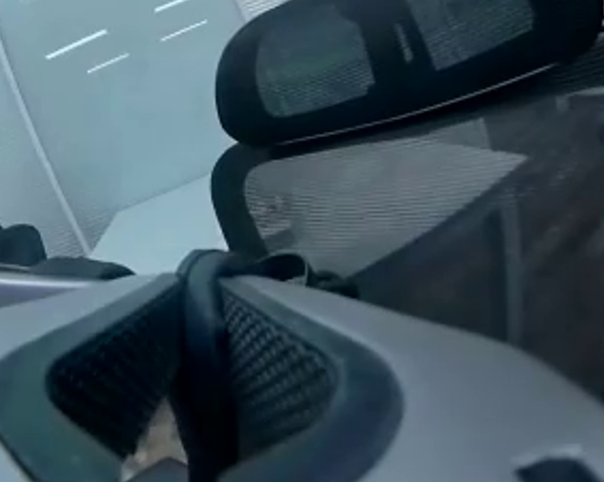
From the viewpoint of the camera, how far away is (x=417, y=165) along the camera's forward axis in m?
0.30

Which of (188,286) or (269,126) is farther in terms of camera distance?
(269,126)

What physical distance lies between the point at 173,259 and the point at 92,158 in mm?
792

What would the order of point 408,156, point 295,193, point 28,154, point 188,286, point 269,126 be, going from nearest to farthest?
point 188,286
point 408,156
point 269,126
point 295,193
point 28,154

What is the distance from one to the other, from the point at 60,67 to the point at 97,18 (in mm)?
269

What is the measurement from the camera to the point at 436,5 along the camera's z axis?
22.0 cm

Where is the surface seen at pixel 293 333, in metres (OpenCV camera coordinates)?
(-0.002, 0.022, 0.083)

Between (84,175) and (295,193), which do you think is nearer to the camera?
(295,193)

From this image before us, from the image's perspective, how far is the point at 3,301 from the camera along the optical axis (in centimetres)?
9.4

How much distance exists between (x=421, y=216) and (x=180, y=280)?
0.855 ft

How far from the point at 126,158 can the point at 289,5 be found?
1157 mm

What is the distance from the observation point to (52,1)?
785mm

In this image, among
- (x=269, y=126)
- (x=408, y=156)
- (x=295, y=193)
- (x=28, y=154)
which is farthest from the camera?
(x=28, y=154)

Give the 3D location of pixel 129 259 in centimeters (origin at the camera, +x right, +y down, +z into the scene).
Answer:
(-44.7, 7.2, 79.9)

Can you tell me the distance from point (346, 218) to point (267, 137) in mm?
121

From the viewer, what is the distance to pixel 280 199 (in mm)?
391

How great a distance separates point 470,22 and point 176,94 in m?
1.23

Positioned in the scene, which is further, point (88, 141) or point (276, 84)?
point (88, 141)

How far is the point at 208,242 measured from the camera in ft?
2.46

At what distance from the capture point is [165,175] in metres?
1.28

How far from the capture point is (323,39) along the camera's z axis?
28.5cm

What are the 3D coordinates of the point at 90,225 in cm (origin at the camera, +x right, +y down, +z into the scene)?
(-91.6, -1.6, 124.9)

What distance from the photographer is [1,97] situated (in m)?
0.87
